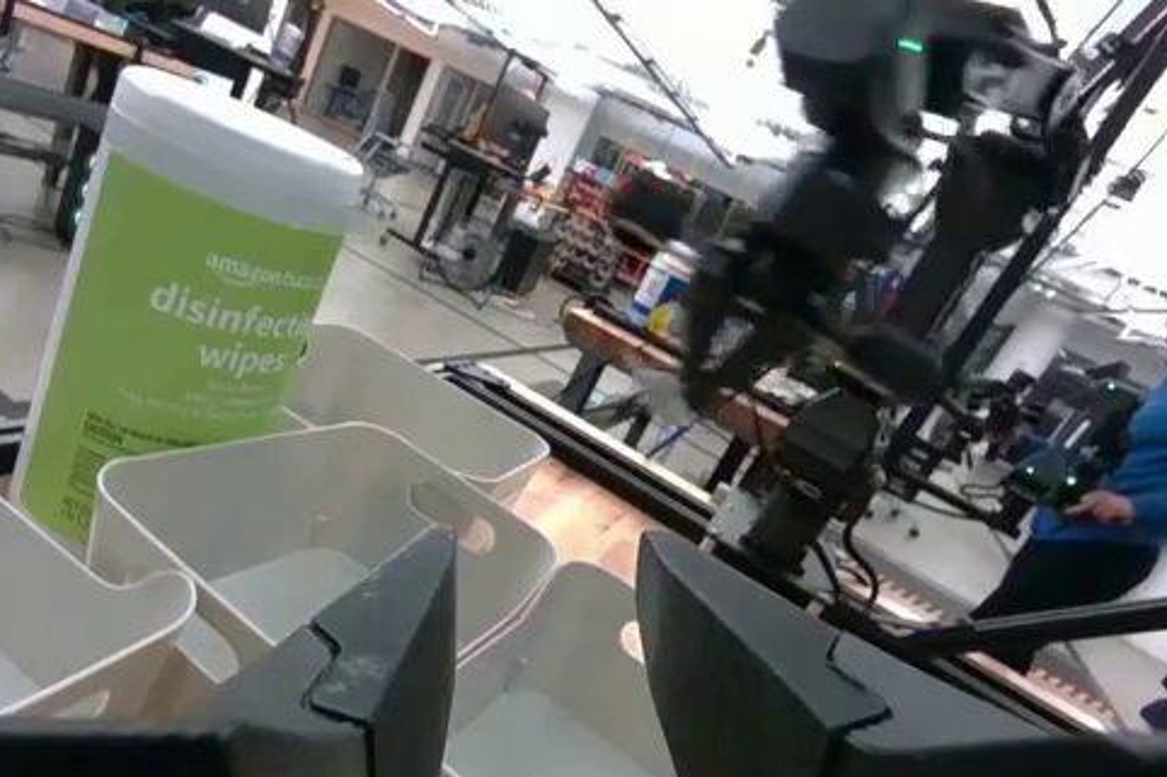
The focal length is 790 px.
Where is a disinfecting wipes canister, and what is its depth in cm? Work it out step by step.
Location: (221, 190)
Endpoints: (60, 290), (295, 358)
Span in pixels = sqrt((295 - 60)^2 + (358 - 290)^2) = 245 px
Actual span: about 9.9 cm
Distance = focal length * actual span / span in pixels = 790 * 9.9 / 245 = 31.9 cm
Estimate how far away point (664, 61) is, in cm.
457.3
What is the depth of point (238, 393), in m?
0.34
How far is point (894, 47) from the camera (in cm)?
34.7
